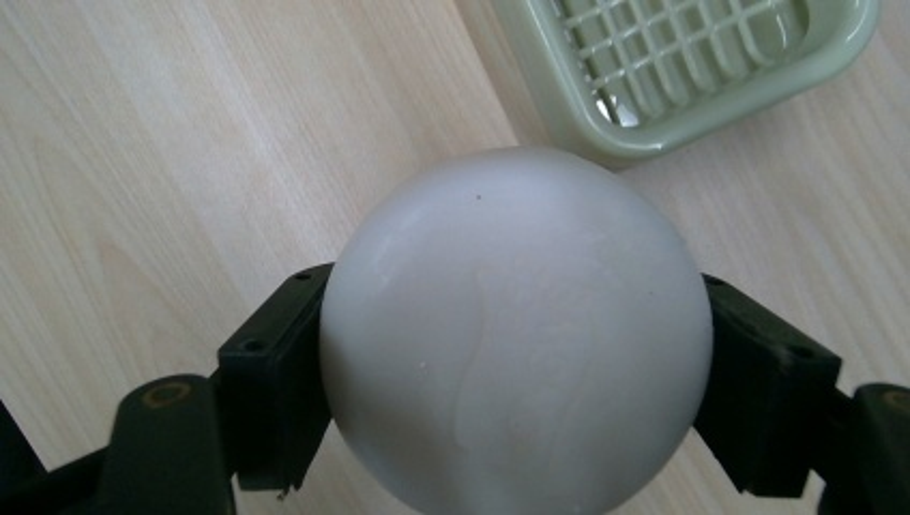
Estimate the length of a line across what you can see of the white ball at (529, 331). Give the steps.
Physical span ~ 6.1 cm
Edge pixels: (323, 331), (711, 331)
Apparent span = 711 - 323 = 388 px
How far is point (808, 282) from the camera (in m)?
0.160
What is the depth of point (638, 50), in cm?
14.5
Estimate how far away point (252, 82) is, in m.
0.161
